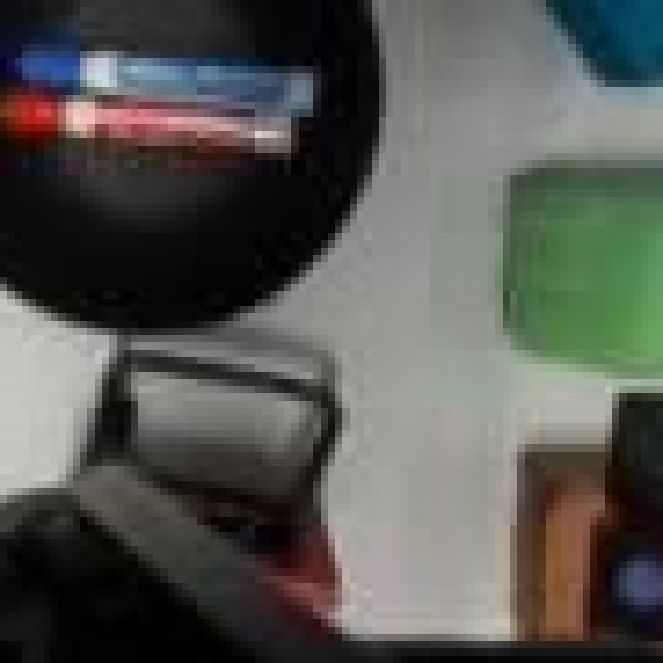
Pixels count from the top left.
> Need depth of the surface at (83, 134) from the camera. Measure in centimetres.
roughly 35 cm
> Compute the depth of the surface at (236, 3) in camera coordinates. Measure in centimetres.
roughly 36 cm
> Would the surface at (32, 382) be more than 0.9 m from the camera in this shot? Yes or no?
no
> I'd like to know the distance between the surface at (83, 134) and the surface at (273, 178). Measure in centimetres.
roughly 8 cm
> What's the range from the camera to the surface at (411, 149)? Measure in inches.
roughly 15 in
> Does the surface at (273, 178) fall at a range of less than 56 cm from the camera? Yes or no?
yes
